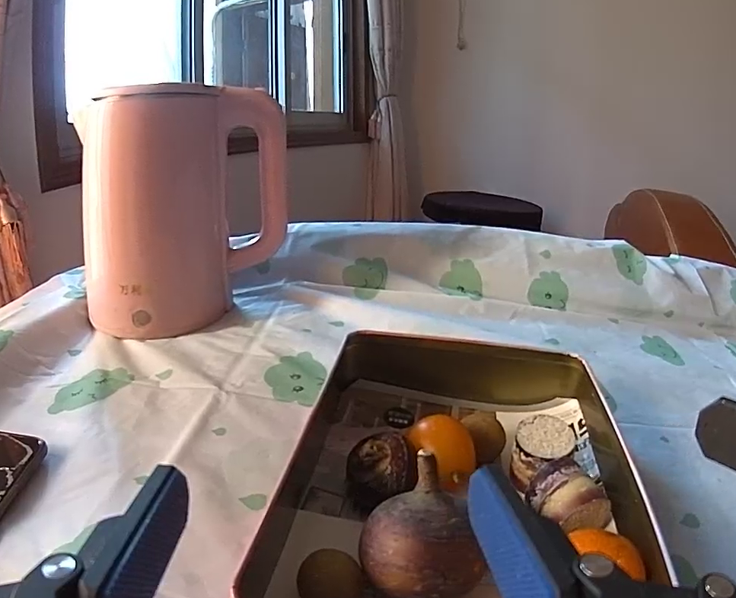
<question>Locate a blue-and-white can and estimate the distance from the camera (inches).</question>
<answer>No blue-and-white can in view.</answer>
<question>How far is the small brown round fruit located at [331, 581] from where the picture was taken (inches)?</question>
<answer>5.6</answer>
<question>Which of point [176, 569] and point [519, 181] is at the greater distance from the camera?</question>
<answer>point [519, 181]</answer>
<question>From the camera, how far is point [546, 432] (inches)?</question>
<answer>8.5</answer>
